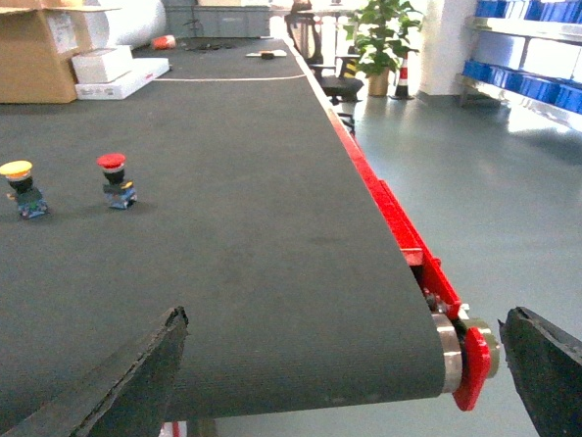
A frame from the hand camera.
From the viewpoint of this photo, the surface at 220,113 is 111.9 cm away.
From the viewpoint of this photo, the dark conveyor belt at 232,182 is 71.8 cm away.
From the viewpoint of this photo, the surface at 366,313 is 41.9 cm away.
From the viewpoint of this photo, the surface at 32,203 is 59.2 cm away.
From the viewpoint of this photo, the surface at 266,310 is 42.4 cm away.
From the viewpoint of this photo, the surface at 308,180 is 72.3 cm away.
